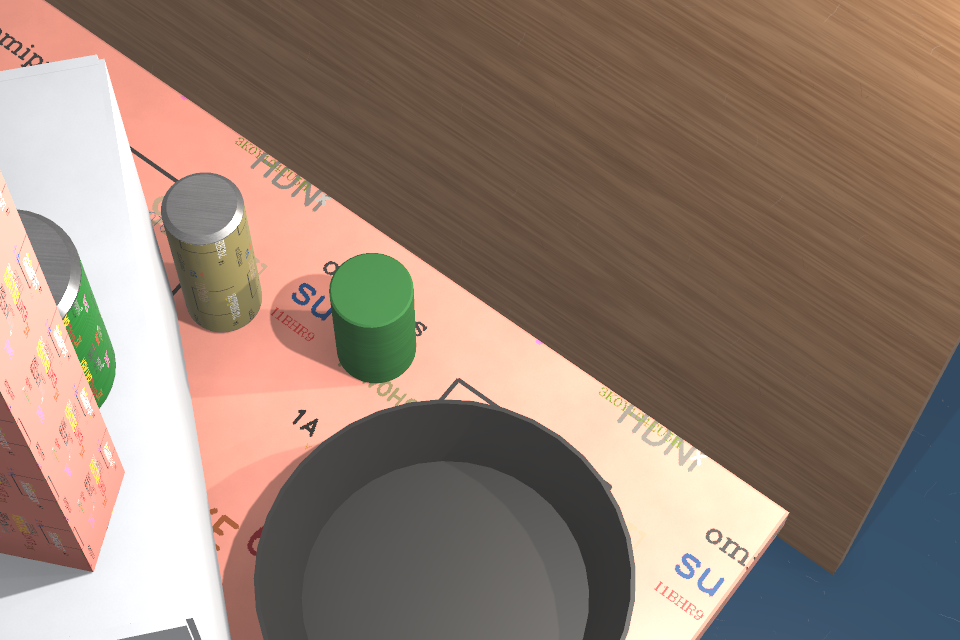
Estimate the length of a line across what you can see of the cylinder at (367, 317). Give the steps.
Actual span ≈ 5.3 cm
Opposite edges: (333, 320), (414, 315)
Apparent span = sqrt((414 - 333)^2 + (320 - 315)^2) = 81 px
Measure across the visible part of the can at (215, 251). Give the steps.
Actual span ≈ 5.1 cm
Opposite edges: (174, 262), (251, 242)
Apparent span = sqrt((251 - 174)^2 + (262 - 242)^2) = 80 px
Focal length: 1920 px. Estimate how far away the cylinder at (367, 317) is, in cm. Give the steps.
Depth = focal length * actual span / apparent span = 1920 * 5.3 / 81 = 125.6 cm
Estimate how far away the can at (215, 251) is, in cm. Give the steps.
Depth = focal length * actual span / apparent span = 1920 * 5.1 / 80 = 122.4 cm
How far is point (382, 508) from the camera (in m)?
1.27
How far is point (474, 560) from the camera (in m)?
1.25
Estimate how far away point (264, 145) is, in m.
2.16
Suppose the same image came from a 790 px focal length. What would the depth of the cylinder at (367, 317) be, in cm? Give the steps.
Depth = focal length * actual span / apparent span = 790 * 5.3 / 81 = 51.7 cm
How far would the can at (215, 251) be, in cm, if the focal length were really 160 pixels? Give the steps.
Depth = focal length * actual span / apparent span = 160 * 5.1 / 80 = 10.2 cm
